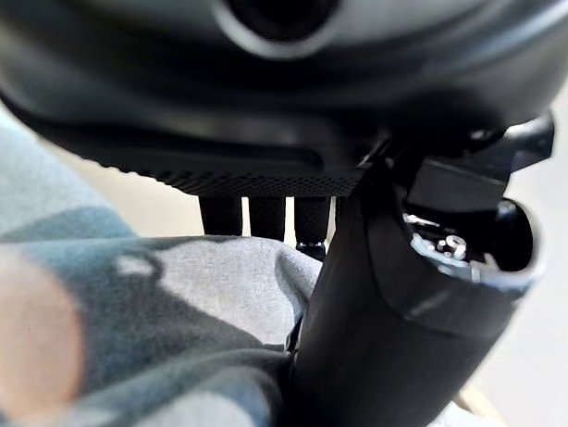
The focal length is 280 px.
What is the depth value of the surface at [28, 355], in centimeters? 10.1 centimeters
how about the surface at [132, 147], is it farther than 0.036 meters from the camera yes
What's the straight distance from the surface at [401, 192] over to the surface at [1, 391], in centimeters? 14.0 centimeters
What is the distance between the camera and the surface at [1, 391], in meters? 0.094 meters
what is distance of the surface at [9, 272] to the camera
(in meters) 0.114 meters
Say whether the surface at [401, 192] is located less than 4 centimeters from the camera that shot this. no
